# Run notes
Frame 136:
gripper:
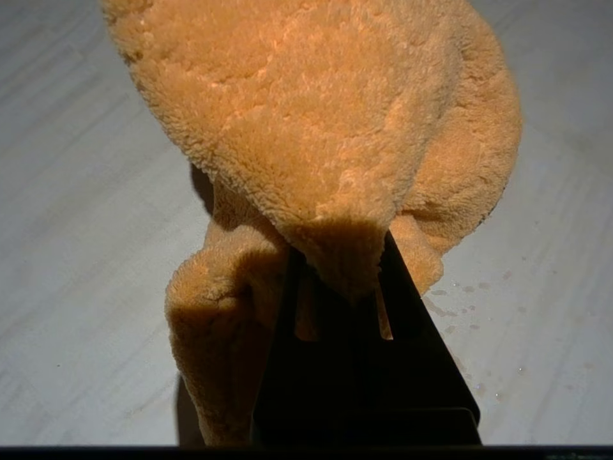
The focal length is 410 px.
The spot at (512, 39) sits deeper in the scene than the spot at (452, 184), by eleven centimetres.
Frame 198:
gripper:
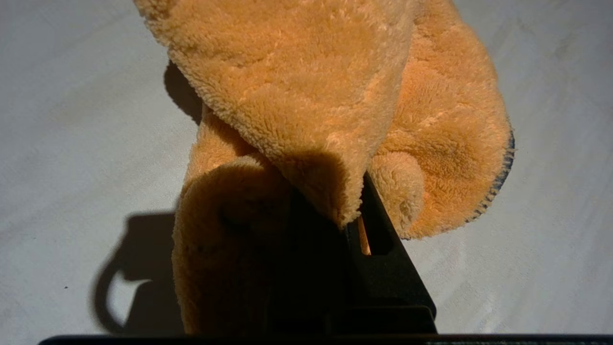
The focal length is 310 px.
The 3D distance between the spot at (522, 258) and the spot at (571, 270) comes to four centimetres.
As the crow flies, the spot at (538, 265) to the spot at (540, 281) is one centimetre.
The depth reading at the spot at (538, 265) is twenty centimetres.
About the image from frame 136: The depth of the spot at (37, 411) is nineteen centimetres.
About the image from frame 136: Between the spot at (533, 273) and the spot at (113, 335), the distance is twenty-one centimetres.
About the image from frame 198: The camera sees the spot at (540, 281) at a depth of twenty centimetres.
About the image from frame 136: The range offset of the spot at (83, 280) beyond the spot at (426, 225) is six centimetres.
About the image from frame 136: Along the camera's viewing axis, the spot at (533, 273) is twenty-one centimetres out.
